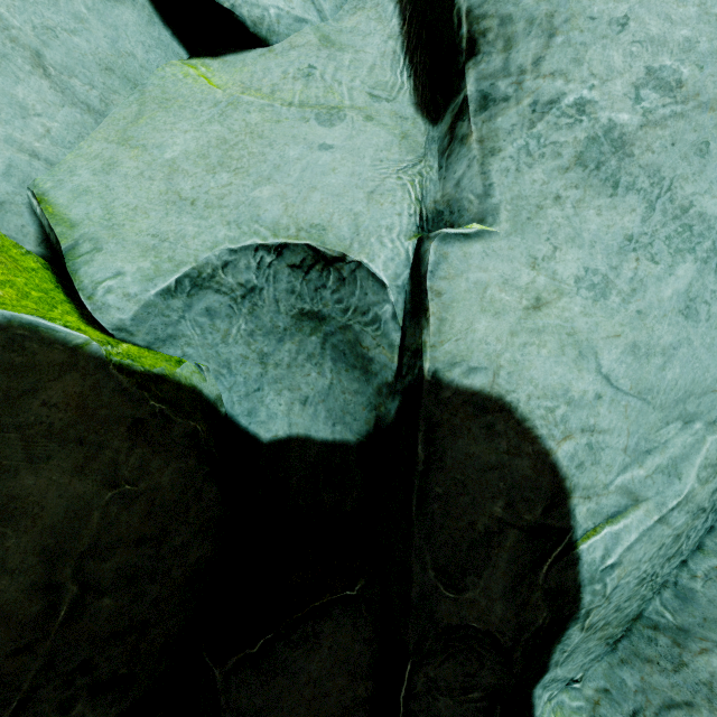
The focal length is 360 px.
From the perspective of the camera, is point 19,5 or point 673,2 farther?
point 19,5

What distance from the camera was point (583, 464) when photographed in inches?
53.5

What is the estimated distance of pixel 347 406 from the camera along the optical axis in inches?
71.9

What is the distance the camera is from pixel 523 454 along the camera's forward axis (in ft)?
4.35

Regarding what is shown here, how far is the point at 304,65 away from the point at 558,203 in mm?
1588

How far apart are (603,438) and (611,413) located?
100 mm

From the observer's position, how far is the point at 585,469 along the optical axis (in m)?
1.37

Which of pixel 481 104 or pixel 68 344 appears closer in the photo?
pixel 68 344

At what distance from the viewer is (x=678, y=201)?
1.39 metres

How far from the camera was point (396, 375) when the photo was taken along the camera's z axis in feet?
5.25

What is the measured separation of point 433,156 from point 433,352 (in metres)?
0.99

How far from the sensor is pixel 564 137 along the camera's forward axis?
1426 mm

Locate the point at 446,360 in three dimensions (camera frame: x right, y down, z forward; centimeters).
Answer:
(34, 1, 139)

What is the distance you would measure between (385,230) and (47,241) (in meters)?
1.65

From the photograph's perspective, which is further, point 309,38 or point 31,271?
point 309,38

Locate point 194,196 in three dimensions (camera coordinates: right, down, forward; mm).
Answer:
(-769, -758, 1679)

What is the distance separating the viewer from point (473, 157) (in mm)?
1485

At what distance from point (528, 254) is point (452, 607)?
54.3 inches

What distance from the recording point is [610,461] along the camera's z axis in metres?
1.40

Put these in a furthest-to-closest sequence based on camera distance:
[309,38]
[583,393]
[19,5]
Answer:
[309,38] → [19,5] → [583,393]

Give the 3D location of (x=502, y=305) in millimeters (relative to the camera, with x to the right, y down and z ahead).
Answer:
(556, -206, 1385)

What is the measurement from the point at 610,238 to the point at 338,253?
1.09m

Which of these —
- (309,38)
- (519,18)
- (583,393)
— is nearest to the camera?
(583,393)
